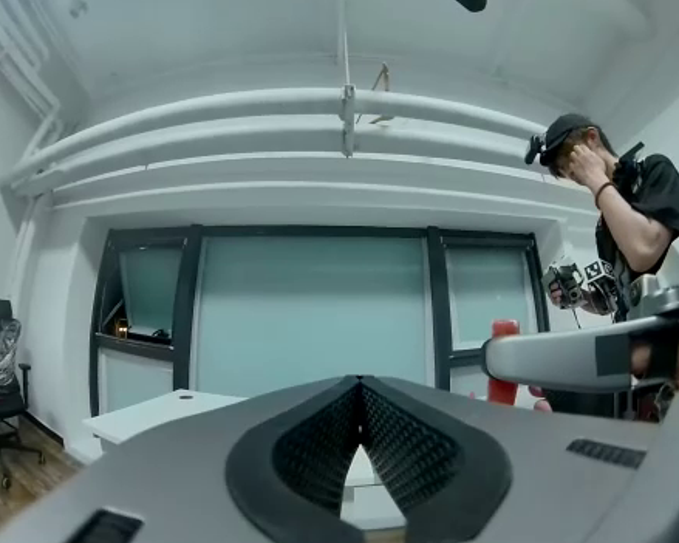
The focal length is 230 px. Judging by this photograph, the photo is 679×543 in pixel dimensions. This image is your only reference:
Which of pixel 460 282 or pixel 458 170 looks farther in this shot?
pixel 460 282

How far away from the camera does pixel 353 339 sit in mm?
1439

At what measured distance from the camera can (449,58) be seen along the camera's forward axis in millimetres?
1430

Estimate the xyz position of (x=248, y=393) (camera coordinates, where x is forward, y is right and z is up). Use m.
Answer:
(1.371, -0.591, -0.778)

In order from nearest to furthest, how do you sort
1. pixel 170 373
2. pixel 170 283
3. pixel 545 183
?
pixel 545 183 → pixel 170 373 → pixel 170 283

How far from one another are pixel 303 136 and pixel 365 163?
381 mm

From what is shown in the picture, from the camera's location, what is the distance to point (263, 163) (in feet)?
4.10

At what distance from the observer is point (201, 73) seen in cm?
150.0

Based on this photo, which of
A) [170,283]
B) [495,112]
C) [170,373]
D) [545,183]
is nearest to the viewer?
[495,112]

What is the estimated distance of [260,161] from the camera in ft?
4.05

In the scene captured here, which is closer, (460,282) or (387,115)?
(387,115)

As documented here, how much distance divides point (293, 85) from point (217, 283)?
155.9 cm

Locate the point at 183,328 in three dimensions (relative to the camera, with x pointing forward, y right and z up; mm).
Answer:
(1365, -1009, -369)

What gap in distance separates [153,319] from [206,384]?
0.74 meters

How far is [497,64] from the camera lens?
1364 millimetres

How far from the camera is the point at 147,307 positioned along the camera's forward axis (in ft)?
5.37

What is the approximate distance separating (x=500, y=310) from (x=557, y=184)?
1005 mm

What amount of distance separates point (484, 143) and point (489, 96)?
3.760 ft

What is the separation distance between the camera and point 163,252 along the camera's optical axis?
5.324ft

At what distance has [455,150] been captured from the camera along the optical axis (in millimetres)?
1035

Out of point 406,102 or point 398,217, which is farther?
point 398,217

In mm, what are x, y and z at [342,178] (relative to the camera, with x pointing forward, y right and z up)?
(1319, 13, 547)

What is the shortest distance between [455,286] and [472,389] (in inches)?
27.97
